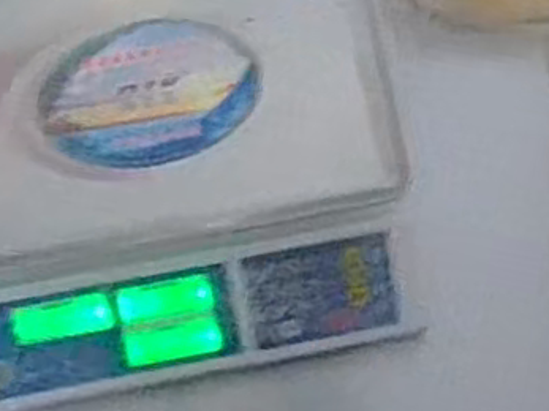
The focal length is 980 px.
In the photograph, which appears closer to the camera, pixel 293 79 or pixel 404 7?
pixel 293 79

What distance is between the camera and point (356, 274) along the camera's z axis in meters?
0.71

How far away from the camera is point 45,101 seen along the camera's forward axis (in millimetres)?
711

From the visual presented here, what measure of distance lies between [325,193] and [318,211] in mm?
13

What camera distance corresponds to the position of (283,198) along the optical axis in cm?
70.3

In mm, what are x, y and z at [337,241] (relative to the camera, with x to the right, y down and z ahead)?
(45, 25, 693)

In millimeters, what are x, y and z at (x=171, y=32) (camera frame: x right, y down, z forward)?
(-74, -126, 717)

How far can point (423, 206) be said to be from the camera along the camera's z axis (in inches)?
39.17

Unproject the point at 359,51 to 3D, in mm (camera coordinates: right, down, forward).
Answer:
(60, -108, 684)

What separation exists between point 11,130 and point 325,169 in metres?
0.22

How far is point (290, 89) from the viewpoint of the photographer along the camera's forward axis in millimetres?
702

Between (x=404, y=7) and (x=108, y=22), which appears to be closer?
(x=108, y=22)

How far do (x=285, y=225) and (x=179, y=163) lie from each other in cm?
9.2

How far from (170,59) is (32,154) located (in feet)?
0.38

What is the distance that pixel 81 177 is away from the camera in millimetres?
720

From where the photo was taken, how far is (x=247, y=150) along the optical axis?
0.71m

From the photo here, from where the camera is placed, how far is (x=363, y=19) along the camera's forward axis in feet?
2.26

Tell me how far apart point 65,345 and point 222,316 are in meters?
0.11

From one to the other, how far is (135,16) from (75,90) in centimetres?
6.8

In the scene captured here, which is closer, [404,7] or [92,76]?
[92,76]

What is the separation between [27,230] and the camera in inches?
28.36
